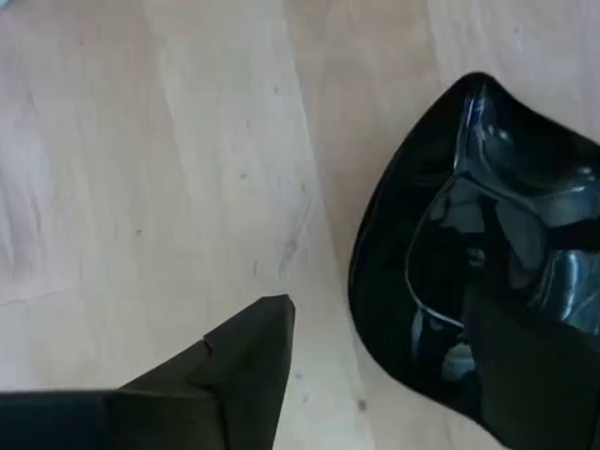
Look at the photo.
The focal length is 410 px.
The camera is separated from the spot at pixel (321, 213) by 5.5 inches.
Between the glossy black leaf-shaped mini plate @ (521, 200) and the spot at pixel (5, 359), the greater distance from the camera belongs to the spot at pixel (5, 359).
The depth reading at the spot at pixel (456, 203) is 4.4 inches.
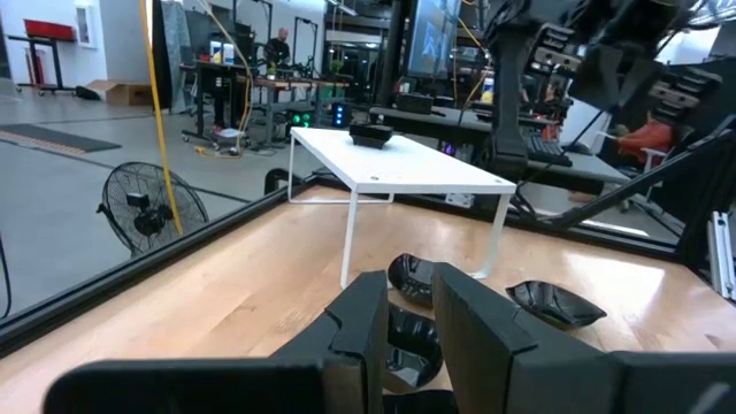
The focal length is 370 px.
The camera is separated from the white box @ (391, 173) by 17.1 inches.
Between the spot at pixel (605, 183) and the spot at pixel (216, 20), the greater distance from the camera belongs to the spot at pixel (216, 20).
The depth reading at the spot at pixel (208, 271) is 17.2 inches.
